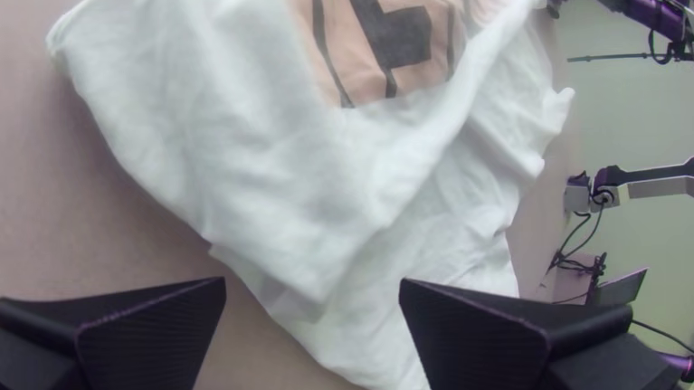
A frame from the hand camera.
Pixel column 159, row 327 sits 6 centimeters from the camera.
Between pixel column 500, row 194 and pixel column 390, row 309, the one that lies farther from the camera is pixel column 500, row 194.
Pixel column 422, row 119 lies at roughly 16 centimeters from the camera.
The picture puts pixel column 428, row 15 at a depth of 14 centimeters.
